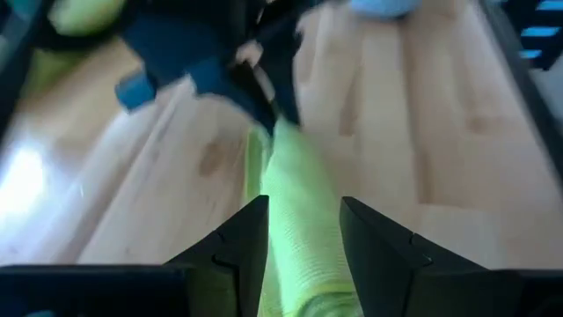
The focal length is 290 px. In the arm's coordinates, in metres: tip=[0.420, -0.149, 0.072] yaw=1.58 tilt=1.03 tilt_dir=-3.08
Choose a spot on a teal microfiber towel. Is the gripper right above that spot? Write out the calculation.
Teal microfiber towel: at (315, 269)
Going straight down, the gripper lands at: (311, 257)
Error right in the picture: about 0.001 m
Error up in the picture: about -0.006 m
Picture right, in the arm's axes = (cos(yaw), sin(yaw)) = (cos(1.58), sin(1.58)) = (-0.009, 1.000)
Picture up, in the arm's axes = (-sin(yaw), cos(yaw)) = (-1.000, -0.009)
Move = error right * picture right + error up * picture up = 0.001 * (-0.009, 1.000) + (-0.006) * (-1.000, -0.009) = (0.006, 0.001) m
Target = tip + move = (0.420, -0.149) + (0.006, 0.001) = (0.426, -0.148) m
Distance to move = sqrt(0.006^2 + 0.001^2) = 0.006 m
Lined up (within 0.02 m)? 0.006 < 0.02, so yes
